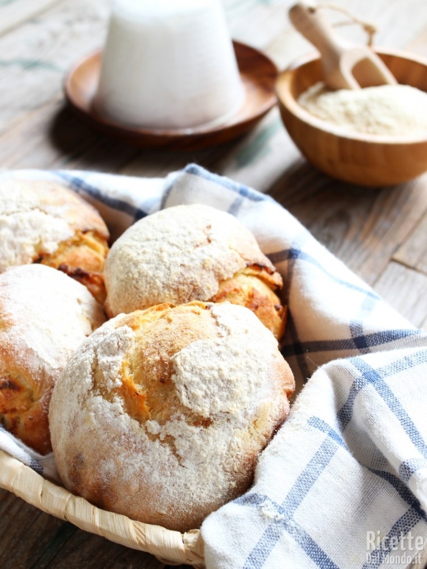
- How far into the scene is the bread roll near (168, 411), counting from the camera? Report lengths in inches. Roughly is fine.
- Maybe 15 in.
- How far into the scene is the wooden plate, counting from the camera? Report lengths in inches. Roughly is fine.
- Maybe 26 in.
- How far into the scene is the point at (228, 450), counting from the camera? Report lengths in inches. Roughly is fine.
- Maybe 15 in.
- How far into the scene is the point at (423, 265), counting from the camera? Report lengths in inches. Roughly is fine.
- Maybe 23 in.
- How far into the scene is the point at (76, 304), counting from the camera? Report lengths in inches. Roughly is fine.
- Maybe 18 in.
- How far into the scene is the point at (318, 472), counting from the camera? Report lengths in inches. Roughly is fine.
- Maybe 15 in.
